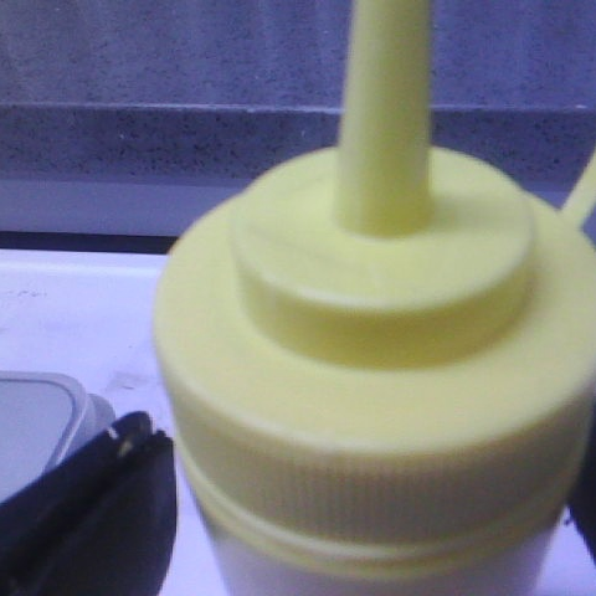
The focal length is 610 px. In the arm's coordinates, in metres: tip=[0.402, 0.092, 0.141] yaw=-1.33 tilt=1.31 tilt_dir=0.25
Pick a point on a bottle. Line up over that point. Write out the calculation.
Bottle: pixel (388, 323)
Going straight down, the gripper lands at: (367, 451)
Offset right in the image ≈ 0.004 m
Offset up in the image ≈ -0.030 m, after correcting for the viewing angle (in raw pixels, the point is above the landing spot)
Image right, in the arm's axes = (cos(yaw), sin(yaw)) = (cos(-1.33), sin(-1.33)) = (0.238, -0.971)
Image up, in the arm's axes = (-sin(yaw), cos(yaw)) = (0.971, 0.238)
Move = offset right * image right + offset up * image up = 0.004 * (0.238, -0.971) + (-0.030) * (0.971, 0.238) = (-0.028, -0.011) m
Goal = tip + move = (0.402, 0.092) + (-0.028, -0.011) = (0.374, 0.081) m
Length of the move = sqrt((-0.028)^2 + (-0.011)^2) = 0.030 m
Already lined up (within 0.02 m)? 0.030 >= 0.02, so no
